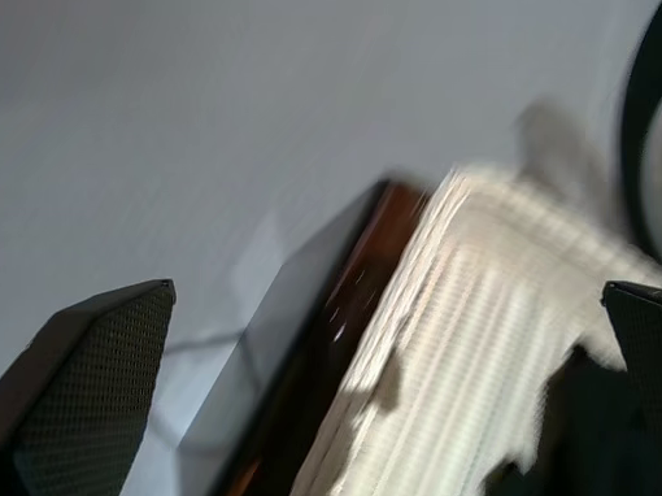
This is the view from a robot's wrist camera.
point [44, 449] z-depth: 0.07 m
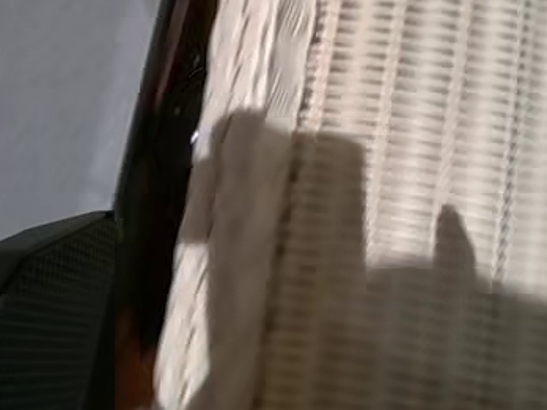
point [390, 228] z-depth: 0.20 m
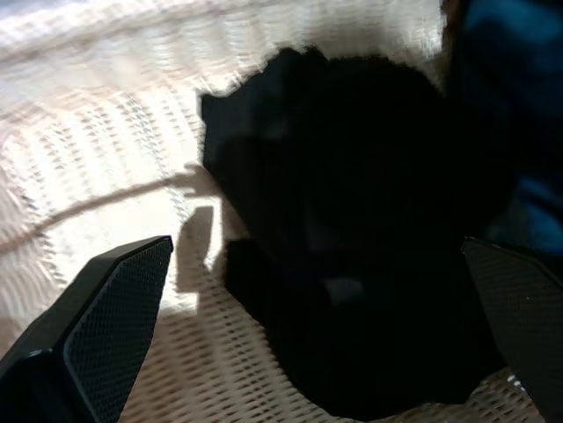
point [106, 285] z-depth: 0.08 m
